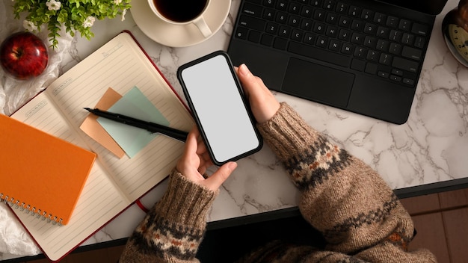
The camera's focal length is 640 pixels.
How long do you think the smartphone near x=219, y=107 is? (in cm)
I'd say 15.1 cm.

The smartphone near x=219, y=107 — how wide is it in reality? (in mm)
The smartphone near x=219, y=107: about 77 mm.

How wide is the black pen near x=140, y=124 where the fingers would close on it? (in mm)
Maybe 10 mm.

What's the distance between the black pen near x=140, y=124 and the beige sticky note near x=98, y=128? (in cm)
The distance is about 6.5 cm.

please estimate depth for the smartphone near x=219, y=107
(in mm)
Looks like 899 mm.

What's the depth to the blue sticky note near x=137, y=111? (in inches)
Roughly 36.7 in.

